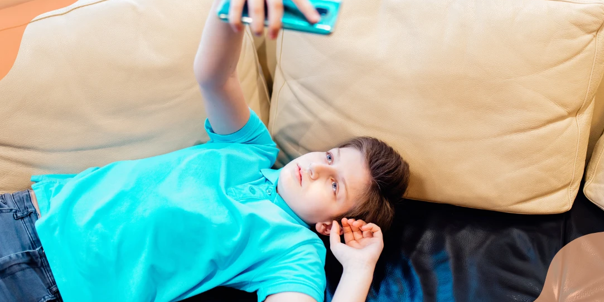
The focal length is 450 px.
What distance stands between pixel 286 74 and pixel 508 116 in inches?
24.6

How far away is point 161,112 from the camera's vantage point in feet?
4.04

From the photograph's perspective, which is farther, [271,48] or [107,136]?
[271,48]

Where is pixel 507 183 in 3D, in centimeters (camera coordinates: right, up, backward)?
(55, -9, -121)

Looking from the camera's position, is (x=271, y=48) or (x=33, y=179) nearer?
(x=33, y=179)

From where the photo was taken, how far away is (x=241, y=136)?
1.22m

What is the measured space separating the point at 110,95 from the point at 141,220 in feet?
1.17

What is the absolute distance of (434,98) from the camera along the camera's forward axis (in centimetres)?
117

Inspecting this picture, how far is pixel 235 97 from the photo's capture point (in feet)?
3.66

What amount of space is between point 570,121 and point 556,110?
6cm

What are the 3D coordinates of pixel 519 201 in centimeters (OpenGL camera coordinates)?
(59, -14, -123)

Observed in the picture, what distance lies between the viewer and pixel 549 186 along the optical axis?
1.21m

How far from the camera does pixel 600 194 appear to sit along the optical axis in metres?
1.23

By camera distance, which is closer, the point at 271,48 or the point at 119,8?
the point at 119,8

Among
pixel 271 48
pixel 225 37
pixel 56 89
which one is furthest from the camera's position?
pixel 271 48

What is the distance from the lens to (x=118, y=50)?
3.79ft

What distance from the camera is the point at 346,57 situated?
1211mm

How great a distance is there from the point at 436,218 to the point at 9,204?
3.60 feet

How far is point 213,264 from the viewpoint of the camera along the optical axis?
3.49 ft

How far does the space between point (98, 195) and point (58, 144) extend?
199mm

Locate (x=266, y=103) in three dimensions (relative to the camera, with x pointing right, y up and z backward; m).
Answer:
(-0.12, 0.16, -1.49)

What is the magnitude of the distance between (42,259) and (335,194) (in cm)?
69

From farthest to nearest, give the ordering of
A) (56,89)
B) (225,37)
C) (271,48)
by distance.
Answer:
1. (271,48)
2. (56,89)
3. (225,37)
